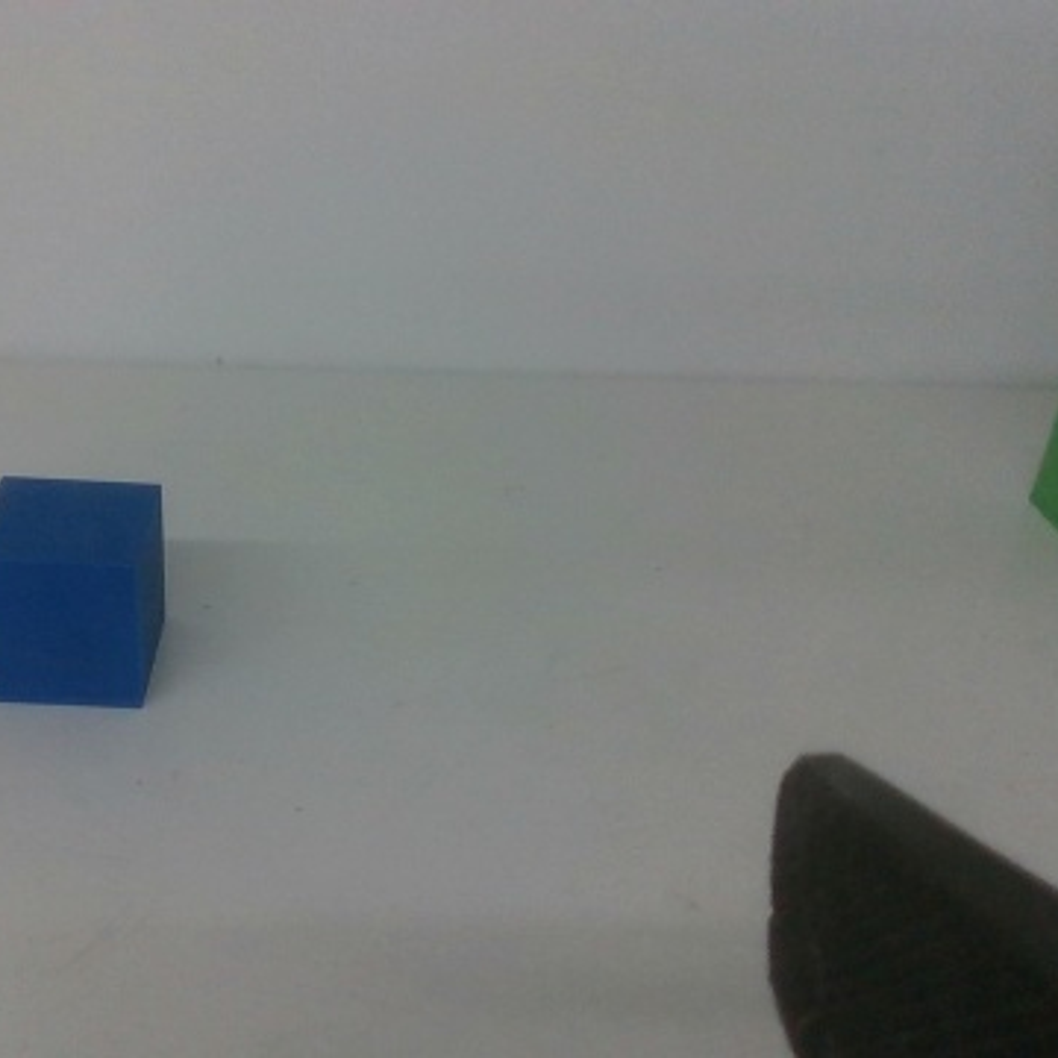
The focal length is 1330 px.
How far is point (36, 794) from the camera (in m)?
0.378
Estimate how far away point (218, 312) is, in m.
0.638
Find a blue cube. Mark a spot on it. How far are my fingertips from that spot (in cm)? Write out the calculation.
Where the fingertips would meet: at (394, 855), depth ≈ 11.9 cm
Blue cube: at (60, 559), depth ≈ 38.2 cm
Ahead = object depth - fingertip depth = 38.2 - 11.9 = 26.3 cm
Right of the fingertips ≈ -8.8 cm
Down from the fingertips ≈ -2.2 cm
Distance = sqrt(ahead^2 + right^2 + down^2) = sqrt(26.3^2 + (-8.8)^2 + (-2.2)^2) = 27.8 cm
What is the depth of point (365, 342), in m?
0.644
